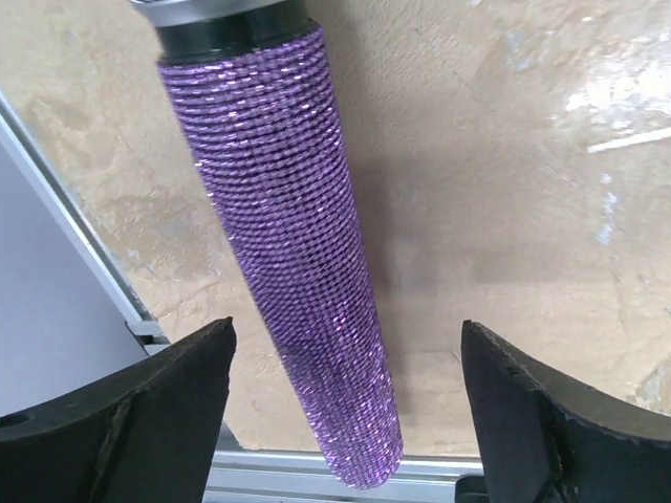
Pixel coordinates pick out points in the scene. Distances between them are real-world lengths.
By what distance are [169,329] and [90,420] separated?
0.158 metres

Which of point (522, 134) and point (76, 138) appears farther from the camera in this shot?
point (76, 138)

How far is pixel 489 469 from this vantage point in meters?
0.112

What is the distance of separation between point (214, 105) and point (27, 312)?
19.1cm

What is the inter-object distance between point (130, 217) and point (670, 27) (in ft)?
0.632

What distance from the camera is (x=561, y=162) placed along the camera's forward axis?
0.433 ft

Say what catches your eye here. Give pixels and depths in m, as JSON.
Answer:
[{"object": "purple glitter microphone", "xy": [281, 210], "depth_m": 0.115}]

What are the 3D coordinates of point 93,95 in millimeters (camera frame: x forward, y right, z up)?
(163, -84, 54)

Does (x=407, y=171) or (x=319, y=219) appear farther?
(x=407, y=171)

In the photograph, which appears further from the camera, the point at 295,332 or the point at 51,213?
the point at 51,213

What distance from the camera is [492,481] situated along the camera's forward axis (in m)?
0.109

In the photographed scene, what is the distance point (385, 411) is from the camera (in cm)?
16.5

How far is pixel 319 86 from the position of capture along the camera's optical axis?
0.350 feet

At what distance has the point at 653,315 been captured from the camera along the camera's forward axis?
0.497 feet

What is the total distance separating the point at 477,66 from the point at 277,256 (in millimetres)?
77

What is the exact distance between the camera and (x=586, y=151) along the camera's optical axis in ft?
0.420

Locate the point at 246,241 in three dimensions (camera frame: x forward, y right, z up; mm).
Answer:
(122, -23, 3)

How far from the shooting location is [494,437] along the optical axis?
107 mm
